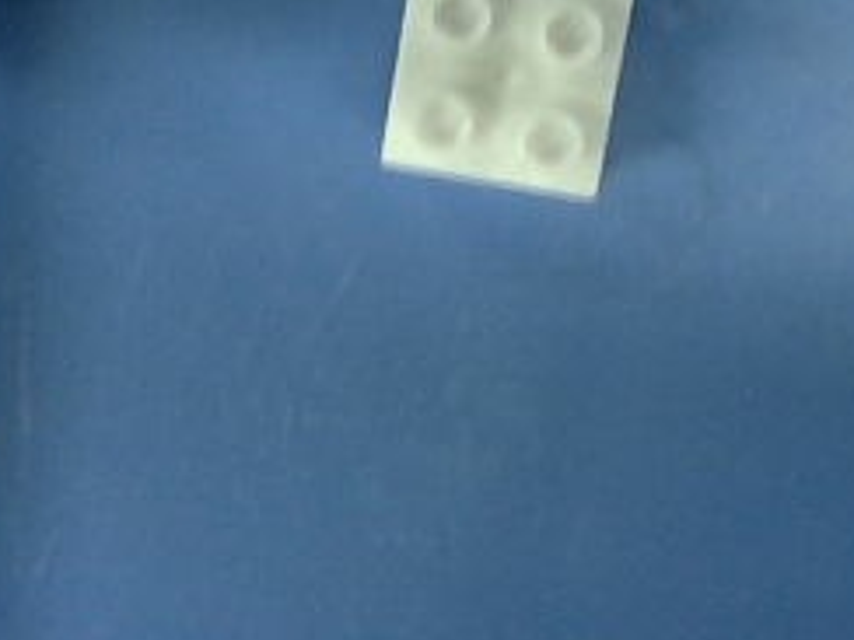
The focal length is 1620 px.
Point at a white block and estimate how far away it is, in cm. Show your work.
Pixel: (505, 64)
Endpoints: (396, 56), (614, 92)
Span in pixels = √((614 − 396)² + (92 − 56)²) = 221 px
True span ≈ 3.2 cm
Distance from the camera = focal length × true span ÷ span in pixels = 1620 × 3.2 ÷ 221 = 23.5 cm
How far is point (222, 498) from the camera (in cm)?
27.0
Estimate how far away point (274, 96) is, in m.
0.260
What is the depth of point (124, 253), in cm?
26.4
